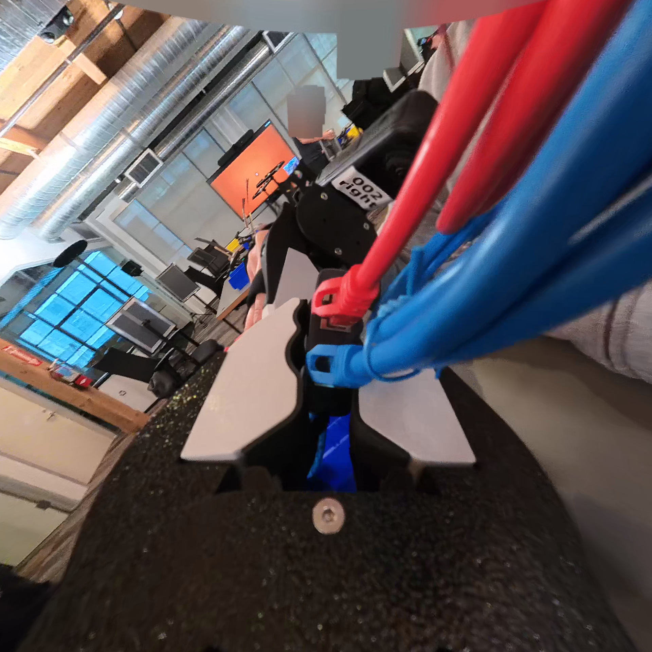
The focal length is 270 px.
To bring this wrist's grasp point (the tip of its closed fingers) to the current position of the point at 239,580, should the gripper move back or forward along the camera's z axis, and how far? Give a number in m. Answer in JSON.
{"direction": "back", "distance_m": 0.102}

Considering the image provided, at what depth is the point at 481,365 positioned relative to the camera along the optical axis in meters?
0.330

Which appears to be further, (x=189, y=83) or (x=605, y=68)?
(x=189, y=83)

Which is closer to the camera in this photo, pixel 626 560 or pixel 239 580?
pixel 239 580

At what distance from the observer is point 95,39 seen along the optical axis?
10.642 feet

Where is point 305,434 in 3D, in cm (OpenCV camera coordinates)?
(-0.6, 3.2, 8.0)

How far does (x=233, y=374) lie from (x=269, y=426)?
0.078 ft

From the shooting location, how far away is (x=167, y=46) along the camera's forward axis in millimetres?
3354

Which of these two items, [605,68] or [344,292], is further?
[344,292]

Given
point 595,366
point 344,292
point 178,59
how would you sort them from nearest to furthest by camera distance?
1. point 344,292
2. point 595,366
3. point 178,59

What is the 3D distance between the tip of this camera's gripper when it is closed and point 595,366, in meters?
0.277

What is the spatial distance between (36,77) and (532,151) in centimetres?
523.9

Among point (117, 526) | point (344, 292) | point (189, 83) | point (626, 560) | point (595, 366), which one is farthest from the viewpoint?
point (189, 83)

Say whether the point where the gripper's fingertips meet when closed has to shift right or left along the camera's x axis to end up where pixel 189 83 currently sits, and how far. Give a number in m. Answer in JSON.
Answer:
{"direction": "left", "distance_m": 2.033}

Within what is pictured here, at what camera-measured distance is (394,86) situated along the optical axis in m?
2.166

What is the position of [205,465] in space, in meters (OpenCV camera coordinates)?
(-0.027, 0.031, 0.061)

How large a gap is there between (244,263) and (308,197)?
180.9 cm

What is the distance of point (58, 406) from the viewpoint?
403.0 centimetres

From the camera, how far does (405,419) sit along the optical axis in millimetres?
72

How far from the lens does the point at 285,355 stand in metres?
0.093

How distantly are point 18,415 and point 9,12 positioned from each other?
4.192 metres

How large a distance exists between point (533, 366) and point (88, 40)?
4343 millimetres

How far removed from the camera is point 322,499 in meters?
0.052

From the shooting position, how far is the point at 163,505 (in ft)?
0.177

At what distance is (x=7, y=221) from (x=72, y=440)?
302.3 centimetres

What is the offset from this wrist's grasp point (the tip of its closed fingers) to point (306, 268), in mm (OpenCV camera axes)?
(-13, -28, 32)

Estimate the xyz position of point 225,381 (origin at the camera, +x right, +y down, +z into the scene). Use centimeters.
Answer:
(-3.0, 1.7, 8.2)
